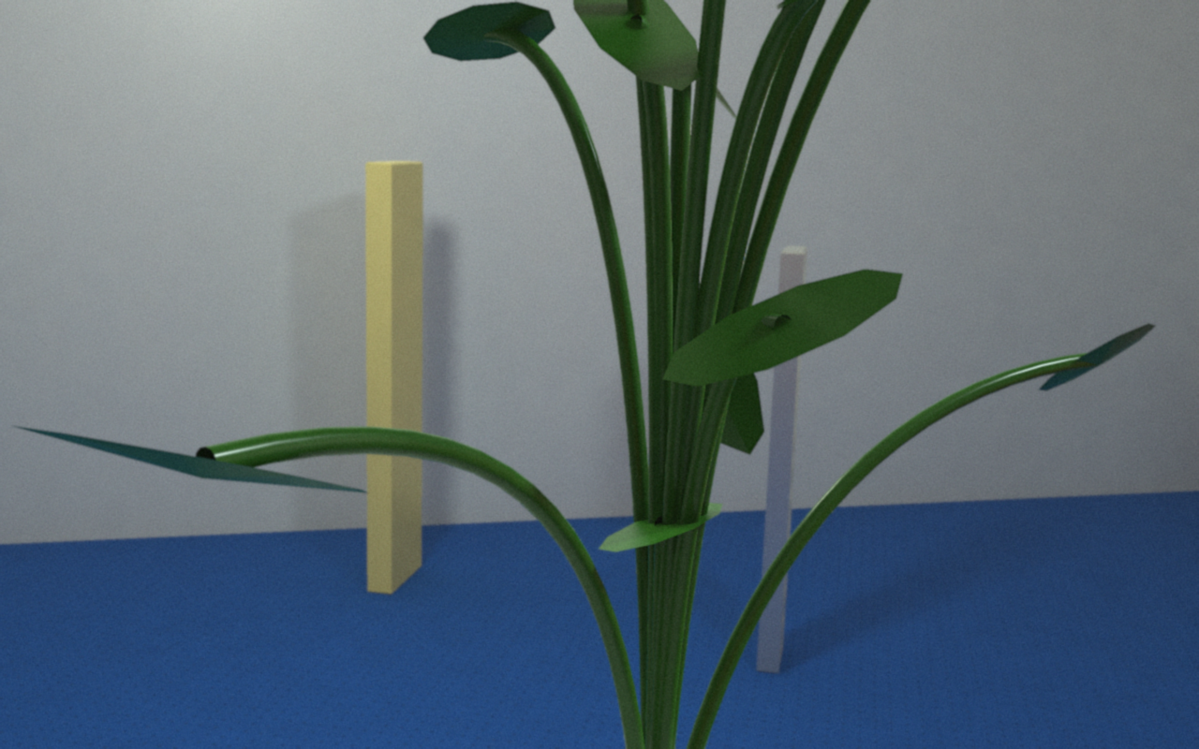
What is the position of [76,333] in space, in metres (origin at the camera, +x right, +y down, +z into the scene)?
(-1.266, -0.099, 3.023)

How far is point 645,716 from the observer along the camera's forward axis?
269mm

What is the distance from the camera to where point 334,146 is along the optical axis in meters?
3.08

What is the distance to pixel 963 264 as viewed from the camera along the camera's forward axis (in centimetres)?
355.8

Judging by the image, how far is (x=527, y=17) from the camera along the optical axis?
0.28 m

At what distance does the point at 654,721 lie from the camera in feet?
0.87

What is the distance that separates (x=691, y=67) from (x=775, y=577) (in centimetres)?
11.6

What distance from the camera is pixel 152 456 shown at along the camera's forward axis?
14.4cm

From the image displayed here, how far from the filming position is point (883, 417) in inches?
141.33

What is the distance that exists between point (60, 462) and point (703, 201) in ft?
10.34

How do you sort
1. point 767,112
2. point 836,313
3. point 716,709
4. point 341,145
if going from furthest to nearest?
point 341,145
point 716,709
point 767,112
point 836,313

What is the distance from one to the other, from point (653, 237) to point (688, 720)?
2.12m

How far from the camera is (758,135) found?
0.24 m

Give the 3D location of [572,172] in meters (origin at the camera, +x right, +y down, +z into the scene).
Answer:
(-0.069, -0.523, 3.239)

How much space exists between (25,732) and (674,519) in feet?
7.25

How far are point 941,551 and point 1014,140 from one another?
3.903 ft

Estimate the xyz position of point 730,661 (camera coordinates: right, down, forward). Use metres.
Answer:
(0.029, 0.063, 0.275)

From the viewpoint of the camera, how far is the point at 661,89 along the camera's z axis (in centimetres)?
23.7

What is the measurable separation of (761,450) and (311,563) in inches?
50.34

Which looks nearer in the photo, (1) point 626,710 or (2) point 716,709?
(1) point 626,710

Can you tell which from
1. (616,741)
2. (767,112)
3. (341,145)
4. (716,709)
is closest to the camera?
(767,112)

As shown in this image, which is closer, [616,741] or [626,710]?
[626,710]
